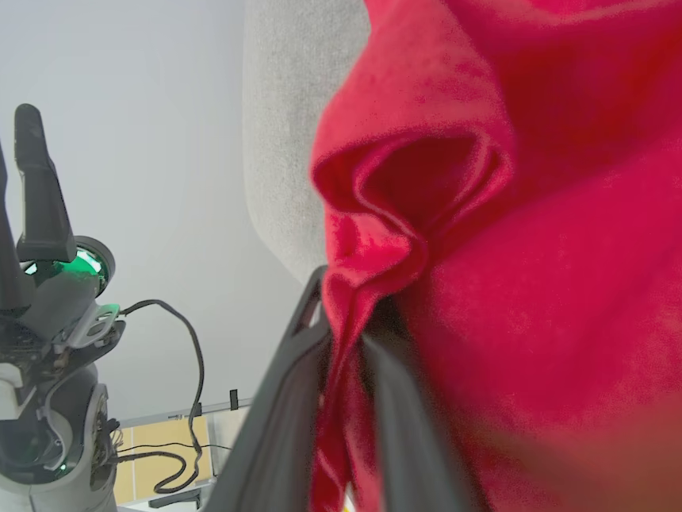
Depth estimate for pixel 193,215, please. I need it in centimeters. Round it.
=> 71 cm
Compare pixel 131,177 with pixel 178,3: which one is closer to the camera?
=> pixel 178,3
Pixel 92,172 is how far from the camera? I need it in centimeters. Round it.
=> 64 cm
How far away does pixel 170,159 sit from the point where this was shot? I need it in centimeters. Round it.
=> 67 cm
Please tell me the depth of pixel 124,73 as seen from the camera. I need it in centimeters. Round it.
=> 60 cm
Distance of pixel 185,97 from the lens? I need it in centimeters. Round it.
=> 63 cm
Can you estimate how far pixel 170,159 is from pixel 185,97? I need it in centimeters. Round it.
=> 11 cm
